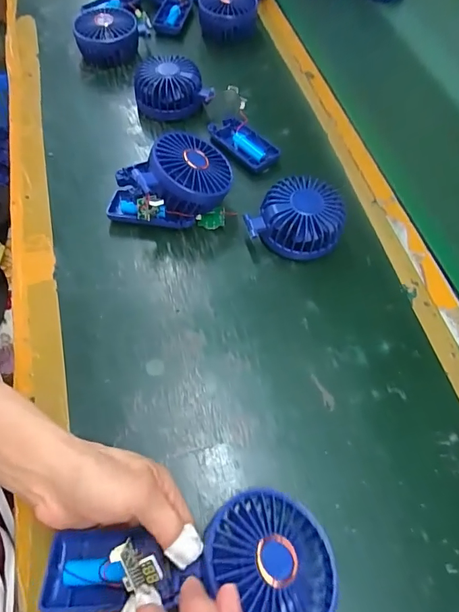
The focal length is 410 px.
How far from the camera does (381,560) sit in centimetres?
31.2

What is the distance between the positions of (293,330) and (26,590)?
292 mm

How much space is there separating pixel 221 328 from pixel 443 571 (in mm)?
253

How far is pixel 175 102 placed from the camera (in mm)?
514

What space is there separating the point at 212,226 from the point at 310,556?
313 mm

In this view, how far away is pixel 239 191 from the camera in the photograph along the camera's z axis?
1.602 feet

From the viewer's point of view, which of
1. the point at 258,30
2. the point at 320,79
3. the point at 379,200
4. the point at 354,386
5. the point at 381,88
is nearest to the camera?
the point at 354,386

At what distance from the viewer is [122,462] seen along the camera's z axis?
0.255m

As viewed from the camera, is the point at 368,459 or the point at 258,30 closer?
the point at 368,459

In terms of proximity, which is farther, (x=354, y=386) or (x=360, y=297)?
(x=360, y=297)

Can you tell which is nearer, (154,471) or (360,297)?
(154,471)

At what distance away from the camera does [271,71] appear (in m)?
0.610

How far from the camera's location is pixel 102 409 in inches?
13.59

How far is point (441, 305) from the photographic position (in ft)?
1.376

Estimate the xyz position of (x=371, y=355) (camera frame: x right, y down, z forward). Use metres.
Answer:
(0.133, 0.046, 0.390)

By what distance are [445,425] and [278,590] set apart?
0.205 m

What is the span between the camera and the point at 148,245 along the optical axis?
0.445 meters

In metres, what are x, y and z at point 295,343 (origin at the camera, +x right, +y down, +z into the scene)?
(0.062, 0.035, 0.388)

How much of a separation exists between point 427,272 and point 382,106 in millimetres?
854

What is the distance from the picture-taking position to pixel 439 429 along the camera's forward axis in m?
0.360

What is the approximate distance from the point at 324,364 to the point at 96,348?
210 millimetres

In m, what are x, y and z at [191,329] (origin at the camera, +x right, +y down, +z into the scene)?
(-0.036, 0.022, 0.387)

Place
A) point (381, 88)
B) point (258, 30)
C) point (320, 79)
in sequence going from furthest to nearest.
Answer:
point (381, 88), point (258, 30), point (320, 79)
